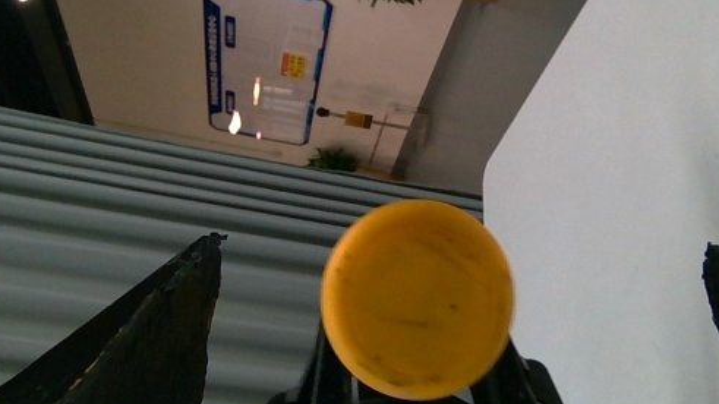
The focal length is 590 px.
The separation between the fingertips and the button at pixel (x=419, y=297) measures 0.016 meters.
